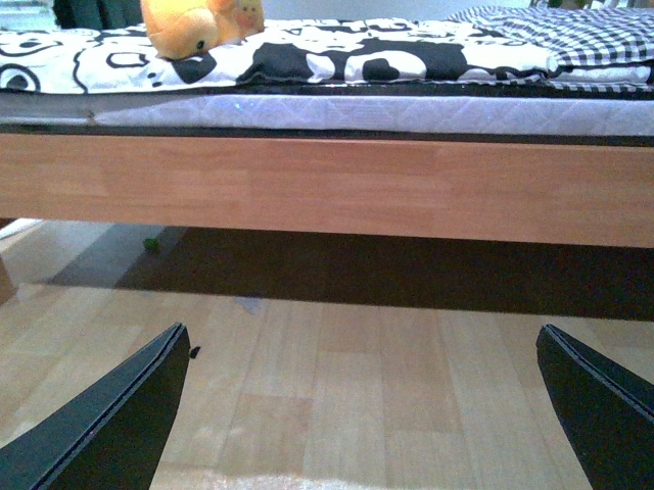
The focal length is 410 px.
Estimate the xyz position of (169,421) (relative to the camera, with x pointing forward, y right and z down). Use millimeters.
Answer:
(90, -35, 38)

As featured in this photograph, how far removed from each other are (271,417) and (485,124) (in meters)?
0.601

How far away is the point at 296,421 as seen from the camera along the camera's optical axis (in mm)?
685

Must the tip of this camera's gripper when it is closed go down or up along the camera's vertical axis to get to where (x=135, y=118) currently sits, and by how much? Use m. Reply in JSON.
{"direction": "up", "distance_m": 0.245}

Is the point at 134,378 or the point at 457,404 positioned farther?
the point at 457,404

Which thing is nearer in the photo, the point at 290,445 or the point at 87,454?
the point at 87,454

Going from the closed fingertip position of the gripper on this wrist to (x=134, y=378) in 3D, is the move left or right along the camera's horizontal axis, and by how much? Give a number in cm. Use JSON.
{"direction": "left", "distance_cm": 4.5}

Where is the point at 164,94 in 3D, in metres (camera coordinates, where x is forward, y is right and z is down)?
(0.672, -0.271, -0.258)

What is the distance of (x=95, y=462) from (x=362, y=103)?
0.652 meters

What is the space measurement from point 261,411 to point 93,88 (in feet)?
2.032

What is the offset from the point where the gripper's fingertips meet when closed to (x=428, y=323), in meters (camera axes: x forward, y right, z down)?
(0.787, 0.215, 0.138)

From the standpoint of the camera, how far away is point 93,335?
86.4 cm

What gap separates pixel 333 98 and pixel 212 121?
0.681 feet

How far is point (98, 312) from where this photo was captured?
92.1cm

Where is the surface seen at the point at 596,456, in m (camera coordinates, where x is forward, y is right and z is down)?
(0.082, 0.055, 0.042)

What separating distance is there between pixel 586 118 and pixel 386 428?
23.04 inches

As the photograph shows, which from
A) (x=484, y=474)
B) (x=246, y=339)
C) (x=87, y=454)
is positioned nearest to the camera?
(x=87, y=454)

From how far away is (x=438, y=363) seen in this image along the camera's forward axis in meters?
0.791

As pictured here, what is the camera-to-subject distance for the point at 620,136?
0.632 m

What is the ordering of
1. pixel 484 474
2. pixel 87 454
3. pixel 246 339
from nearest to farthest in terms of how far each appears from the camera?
1. pixel 87 454
2. pixel 484 474
3. pixel 246 339

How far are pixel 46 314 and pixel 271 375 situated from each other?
1.824ft

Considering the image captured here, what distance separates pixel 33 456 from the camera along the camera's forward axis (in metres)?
0.060

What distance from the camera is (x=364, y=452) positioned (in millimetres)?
633

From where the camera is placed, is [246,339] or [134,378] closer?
[134,378]

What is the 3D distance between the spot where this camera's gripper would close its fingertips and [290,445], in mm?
623

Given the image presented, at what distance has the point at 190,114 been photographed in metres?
0.677

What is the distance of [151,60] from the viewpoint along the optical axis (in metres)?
0.672
